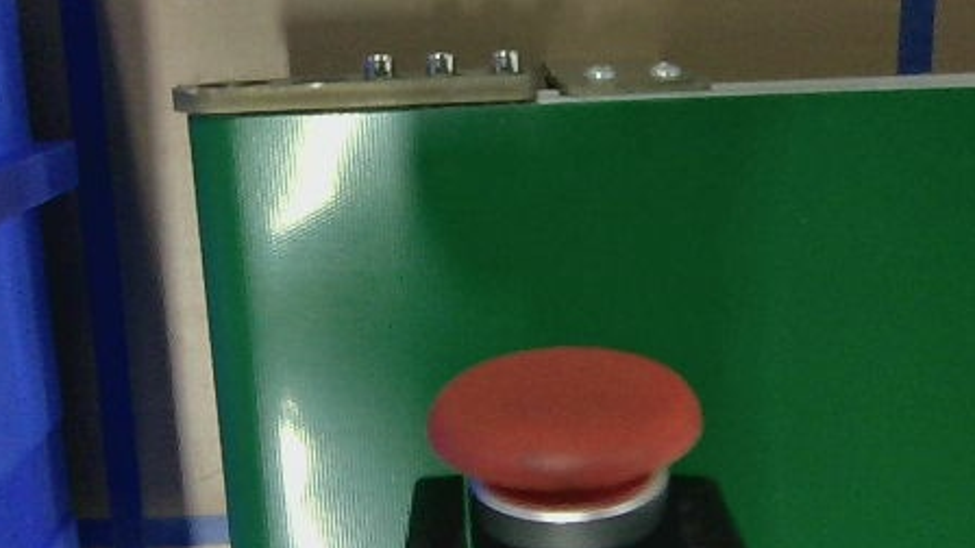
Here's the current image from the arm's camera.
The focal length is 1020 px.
> Determine whether the red button is narrower than 2 inches.
Options: Yes | No
Yes
